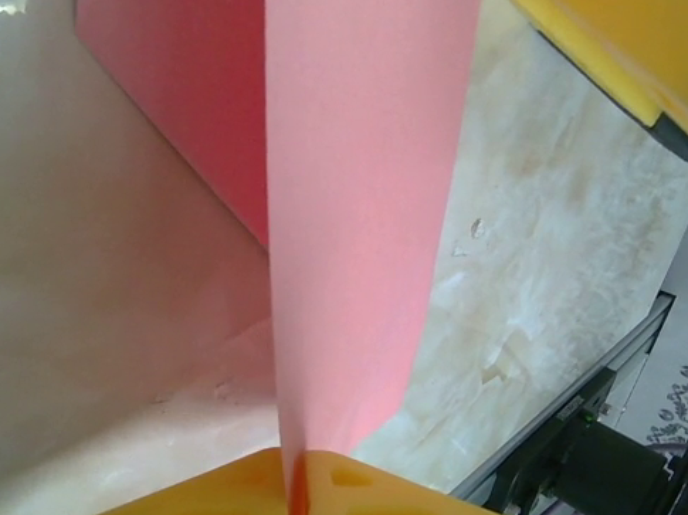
To line the gripper up with the paper near 362,210, it should move 13 millimeters to the right and 33 millimeters up.
From the lens, the paper near 362,210 is about 115 millimeters away.
